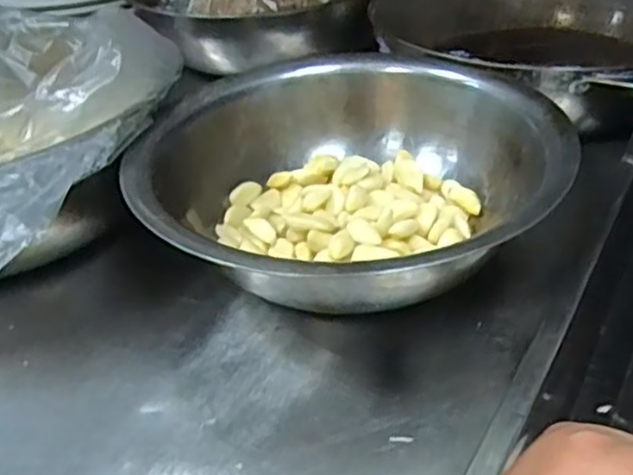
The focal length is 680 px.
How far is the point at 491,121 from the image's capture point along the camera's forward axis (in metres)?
0.472

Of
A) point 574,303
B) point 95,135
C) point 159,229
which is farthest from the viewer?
point 95,135

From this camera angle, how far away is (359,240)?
0.454m

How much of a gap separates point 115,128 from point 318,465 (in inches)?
9.52

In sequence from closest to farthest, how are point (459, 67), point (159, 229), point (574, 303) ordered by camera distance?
point (574, 303)
point (159, 229)
point (459, 67)

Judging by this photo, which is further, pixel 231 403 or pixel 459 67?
pixel 459 67

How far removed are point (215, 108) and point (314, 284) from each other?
0.201 m

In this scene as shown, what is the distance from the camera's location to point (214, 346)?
1.369 ft

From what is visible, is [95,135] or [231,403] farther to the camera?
[95,135]

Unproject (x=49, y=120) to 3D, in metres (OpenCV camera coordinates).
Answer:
(-0.161, -0.071, 0.434)

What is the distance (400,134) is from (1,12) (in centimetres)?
37.0

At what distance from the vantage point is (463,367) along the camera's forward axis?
0.381 meters

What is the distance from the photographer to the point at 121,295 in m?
0.490

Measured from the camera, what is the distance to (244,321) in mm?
433

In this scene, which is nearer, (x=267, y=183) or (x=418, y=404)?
(x=418, y=404)

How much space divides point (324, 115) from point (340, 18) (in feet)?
0.672

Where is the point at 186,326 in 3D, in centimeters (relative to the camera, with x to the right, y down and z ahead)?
(-8.1, 5.6, 44.0)

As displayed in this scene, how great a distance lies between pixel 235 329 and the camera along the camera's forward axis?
42.7cm

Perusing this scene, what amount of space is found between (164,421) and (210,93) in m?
0.265

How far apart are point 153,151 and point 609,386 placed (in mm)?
319

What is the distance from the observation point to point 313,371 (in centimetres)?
39.5

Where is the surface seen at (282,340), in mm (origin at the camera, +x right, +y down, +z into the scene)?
(-20, 62, 419)

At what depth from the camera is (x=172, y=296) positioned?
1.547 feet
